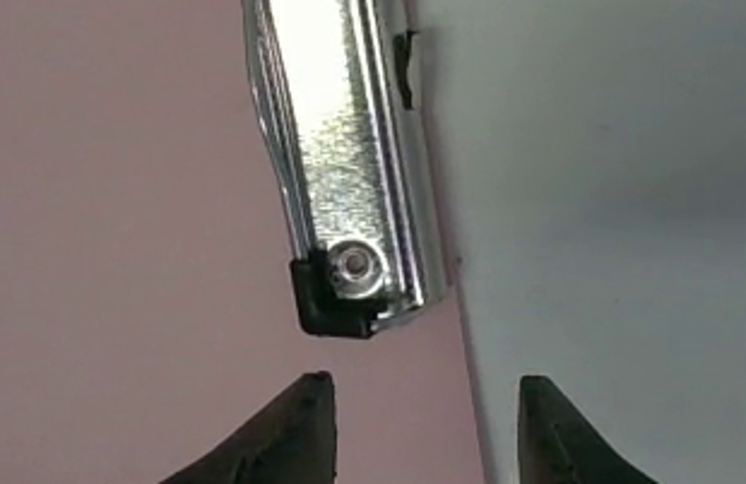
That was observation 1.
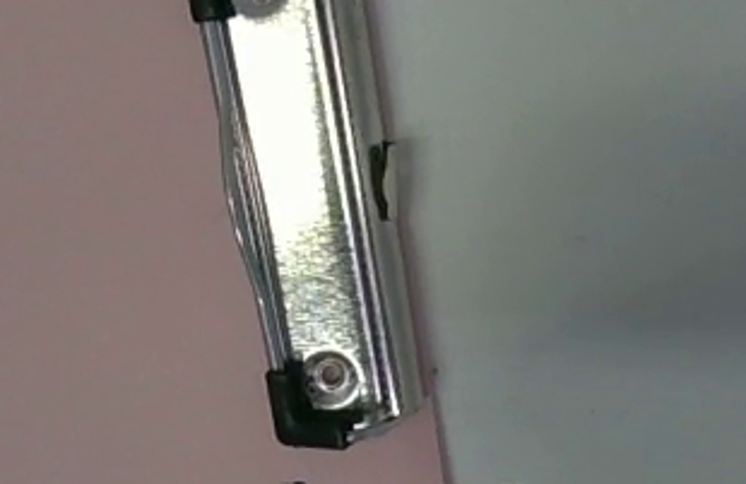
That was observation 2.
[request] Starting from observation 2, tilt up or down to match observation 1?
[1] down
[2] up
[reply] 1
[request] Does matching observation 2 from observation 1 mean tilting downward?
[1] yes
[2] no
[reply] 2
